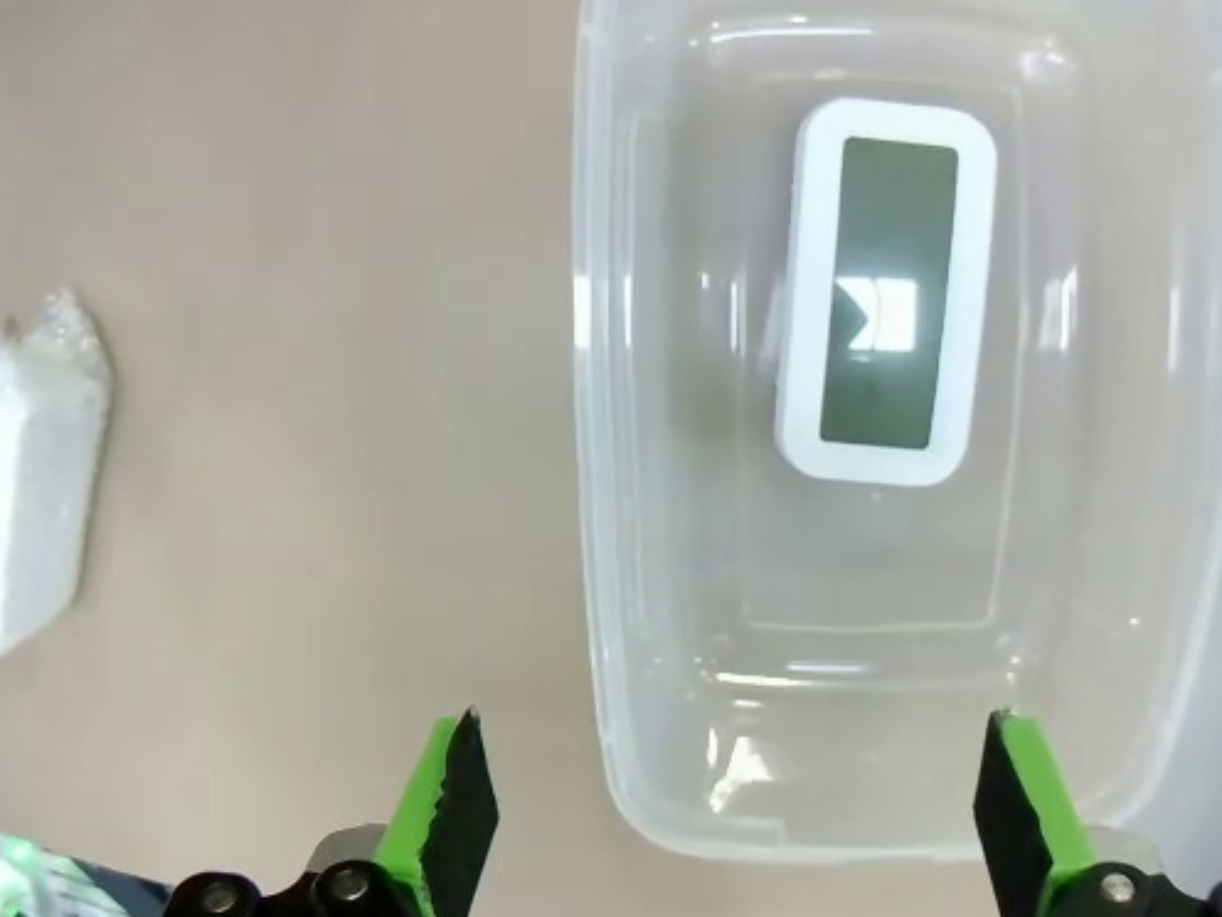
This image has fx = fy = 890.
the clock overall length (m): 0.13
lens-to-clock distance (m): 0.30
